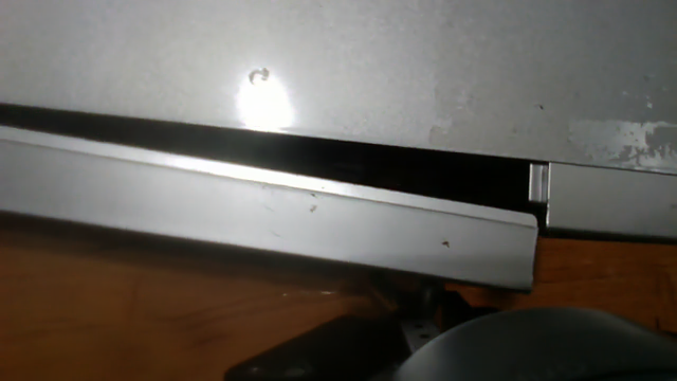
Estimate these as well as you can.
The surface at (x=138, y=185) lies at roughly 6.3 inches from the camera.
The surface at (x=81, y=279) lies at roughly 16.2 inches from the camera.
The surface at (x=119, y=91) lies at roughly 6.2 inches from the camera.
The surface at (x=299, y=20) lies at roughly 6.5 inches from the camera.
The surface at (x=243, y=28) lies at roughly 6.4 inches from the camera.
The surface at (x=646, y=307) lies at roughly 17.5 inches from the camera.
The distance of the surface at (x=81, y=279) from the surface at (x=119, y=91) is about 12.3 inches.
